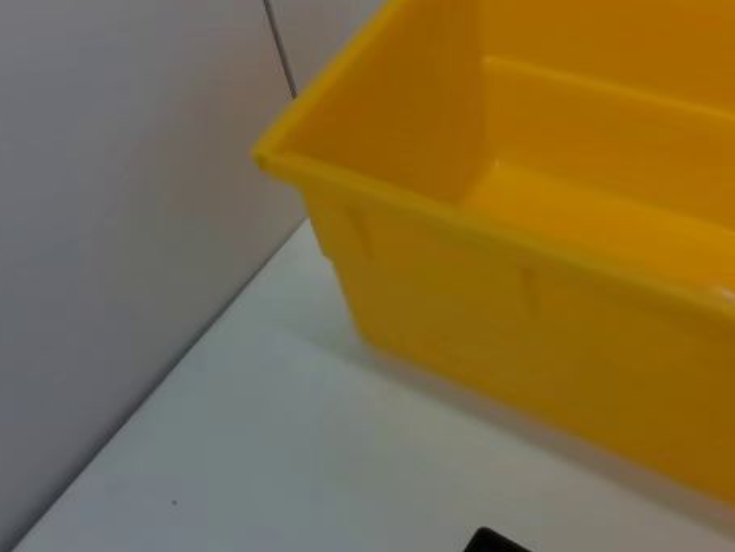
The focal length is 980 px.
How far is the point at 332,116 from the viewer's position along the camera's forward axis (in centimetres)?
34.3

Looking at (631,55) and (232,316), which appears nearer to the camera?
(631,55)

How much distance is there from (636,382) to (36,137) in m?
0.209

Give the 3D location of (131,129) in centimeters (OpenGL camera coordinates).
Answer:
(-8.7, 5.4, -35.6)

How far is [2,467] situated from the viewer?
14.19 inches

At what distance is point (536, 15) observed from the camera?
39.3 centimetres

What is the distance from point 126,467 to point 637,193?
24.4 centimetres

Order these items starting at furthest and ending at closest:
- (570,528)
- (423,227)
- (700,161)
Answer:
(700,161) > (570,528) > (423,227)

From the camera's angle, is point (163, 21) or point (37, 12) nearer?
point (37, 12)

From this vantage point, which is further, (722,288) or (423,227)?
(722,288)

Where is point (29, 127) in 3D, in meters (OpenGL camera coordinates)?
(-0.111, 0.049, -0.318)

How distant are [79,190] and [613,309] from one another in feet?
0.614

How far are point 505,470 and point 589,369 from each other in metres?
0.065

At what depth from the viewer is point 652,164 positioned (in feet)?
1.356

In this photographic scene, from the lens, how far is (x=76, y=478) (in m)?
0.400

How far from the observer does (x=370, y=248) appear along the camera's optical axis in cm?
33.6

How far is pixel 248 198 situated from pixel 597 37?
156 mm

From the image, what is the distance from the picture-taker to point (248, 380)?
1.357 ft

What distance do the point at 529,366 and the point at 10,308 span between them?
18.2cm

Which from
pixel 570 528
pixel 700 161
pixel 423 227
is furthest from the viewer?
pixel 700 161

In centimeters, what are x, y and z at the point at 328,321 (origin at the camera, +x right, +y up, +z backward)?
(-1.7, -2.0, -42.7)

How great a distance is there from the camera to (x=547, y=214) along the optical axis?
44.2cm

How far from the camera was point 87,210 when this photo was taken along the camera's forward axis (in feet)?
1.153
